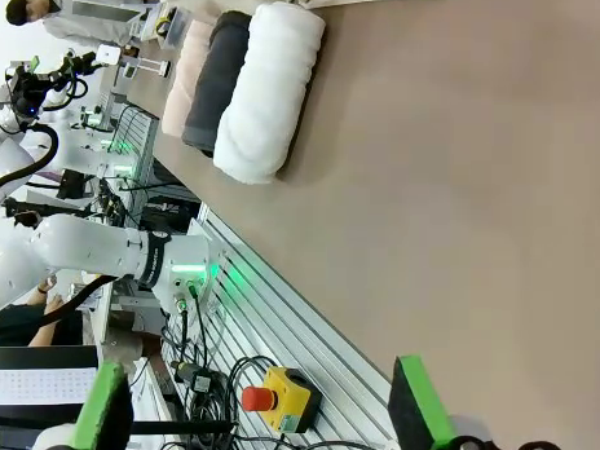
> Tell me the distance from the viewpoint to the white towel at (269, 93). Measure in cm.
50.7 cm
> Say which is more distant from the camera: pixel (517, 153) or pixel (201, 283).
pixel (201, 283)
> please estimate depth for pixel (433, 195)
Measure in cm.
35.9 cm
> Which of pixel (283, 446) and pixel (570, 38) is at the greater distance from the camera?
pixel (283, 446)
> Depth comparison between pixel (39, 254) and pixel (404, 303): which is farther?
pixel (39, 254)
